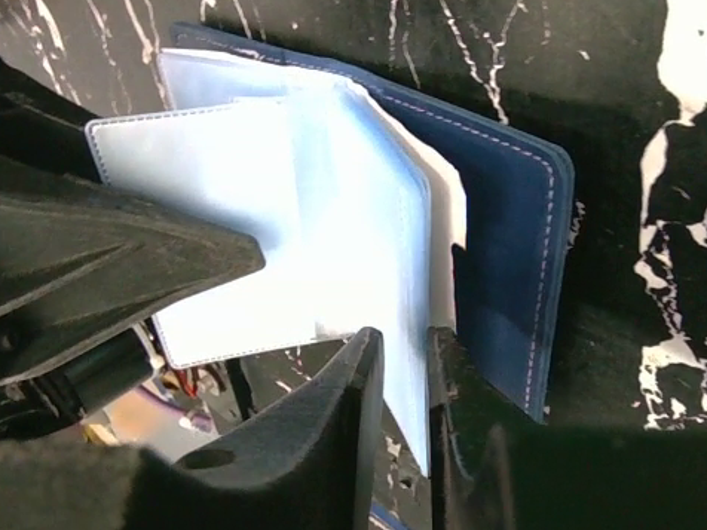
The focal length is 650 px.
How far does the spot at pixel column 119, row 119 sit from the spot at pixel column 568, row 483 in centimetres?
16.6 centimetres
I want to know how far the spot at pixel column 181, row 132 is from the spot at pixel column 528, row 260. I need it in centimetres.
9.5 centimetres
More than 30 centimetres between the camera and the spot at pixel column 528, row 260?
no
For the spot at pixel column 181, row 132 and the spot at pixel column 568, row 483, which is farther from the camera?
the spot at pixel column 181, row 132
distance from camera to the spot at pixel column 119, row 119 in centimetres?
17.4 centimetres
Give the 3D distance separating the spot at pixel column 675, row 360 and the spot at pixel column 652, row 15. I need it in centimetres.
7.8 centimetres
From where the camera sits, does the spot at pixel column 675, row 360 lie nearer than the spot at pixel column 91, row 250?
yes
Can you tell how far the spot at pixel column 652, row 15 is from the camera in centimetres?
11.1 centimetres
